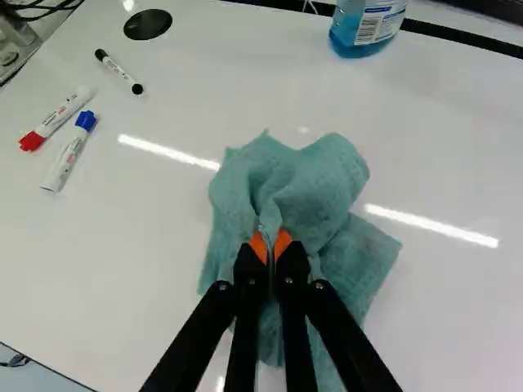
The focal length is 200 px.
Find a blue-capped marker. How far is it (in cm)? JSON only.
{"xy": [57, 177], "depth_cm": 24.4}
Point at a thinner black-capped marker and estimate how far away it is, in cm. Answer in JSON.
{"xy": [136, 89], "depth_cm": 28.9}
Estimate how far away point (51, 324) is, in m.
0.199
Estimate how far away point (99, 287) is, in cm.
21.1
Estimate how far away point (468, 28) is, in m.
0.327
